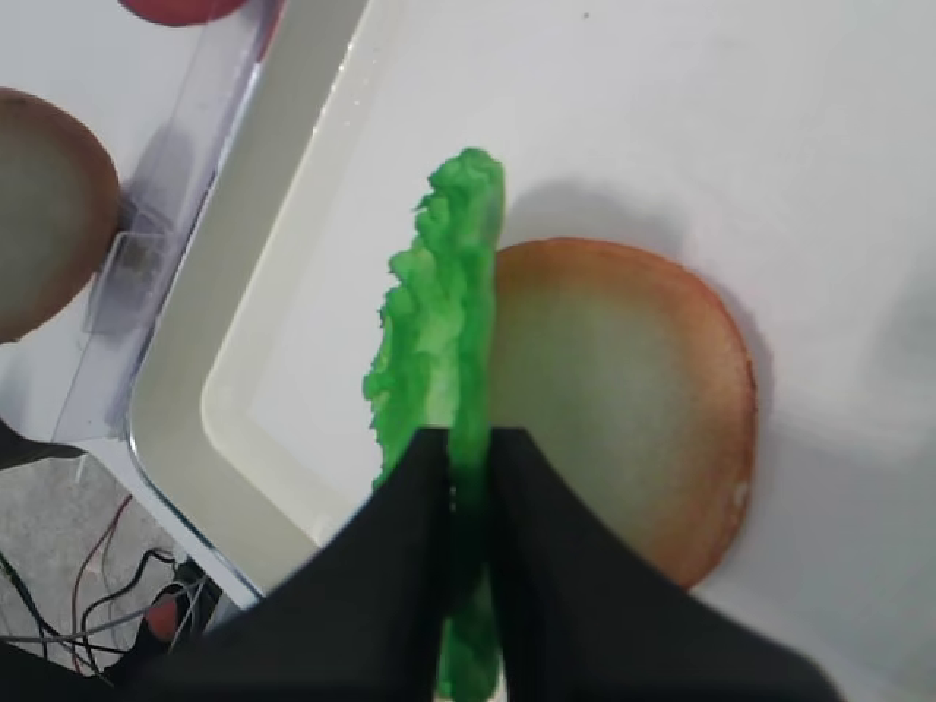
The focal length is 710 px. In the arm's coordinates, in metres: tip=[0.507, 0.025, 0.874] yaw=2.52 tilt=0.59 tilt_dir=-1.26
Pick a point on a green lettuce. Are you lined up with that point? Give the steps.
Green lettuce: at (427, 379)
Going straight down, the gripper lands at: (594, 417)
Offset right in the picture ≈ -0.011 m
Offset up in the picture ≈ 0.015 m
Picture right, in the arm's axes = (cos(yaw), sin(yaw)) = (cos(2.52), sin(2.52)) = (-0.813, 0.582)
Picture up, in the arm's axes = (-sin(yaw), cos(yaw)) = (-0.582, -0.813)
Move = offset right × picture right + offset up × picture up = -0.011 × (-0.813, 0.582) + 0.015 × (-0.582, -0.813) = (0.000, -0.019) m
Target = tip + move = (0.507, 0.025) + (0.000, -0.019) = (0.507, 0.006) m
Distance to move = √(0.000² + (-0.019)²) = 0.019 m
Lined up (within 0.02 m)? 0.019 < 0.02, so yes
